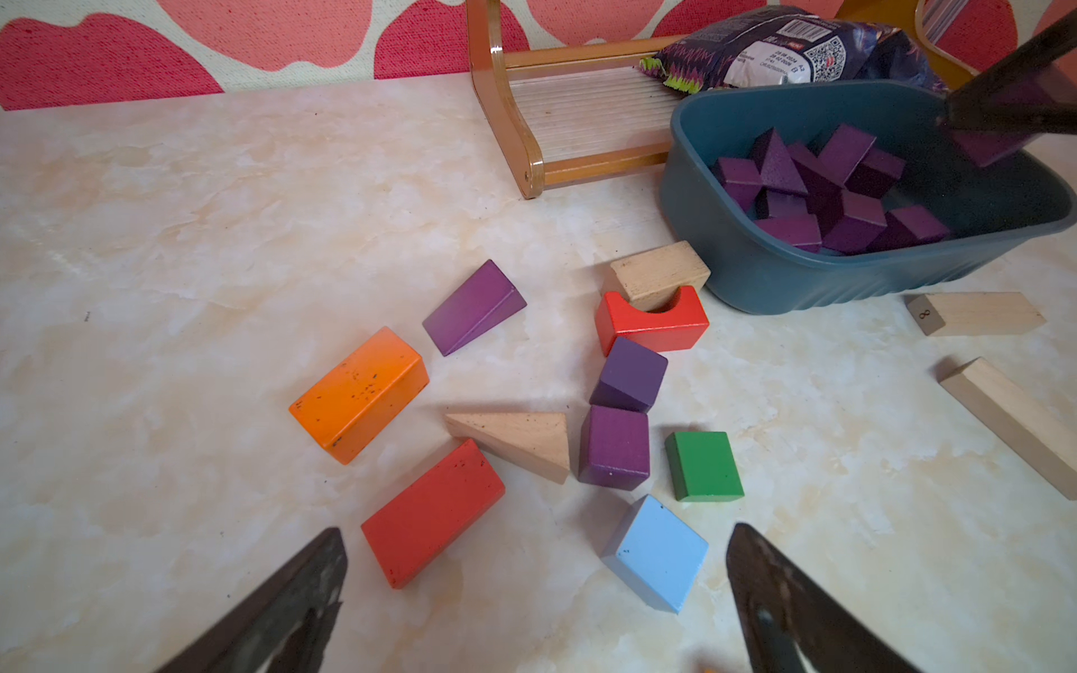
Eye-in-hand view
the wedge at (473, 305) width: 3.2 centimeters
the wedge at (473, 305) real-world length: 5.9 centimeters
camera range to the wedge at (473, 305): 23.2 centimeters
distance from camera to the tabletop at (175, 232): 26.8 centimeters
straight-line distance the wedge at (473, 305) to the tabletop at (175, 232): 22.6 centimeters
